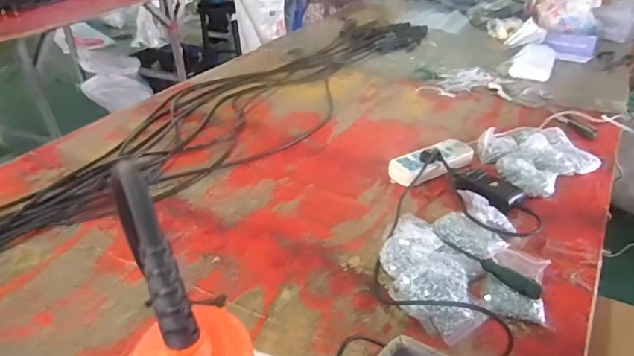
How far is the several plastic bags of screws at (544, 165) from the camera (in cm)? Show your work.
Edges: (476, 147), (600, 164)
True span ≈ 28.1 cm
Apparent span = sqrt((600 - 476)^2 + (164 - 147)^2) = 125 px
Focal length ≈ 460 px
Distance = focal length * true span / apparent span = 460 * 28.1 / 125 = 103.4 cm
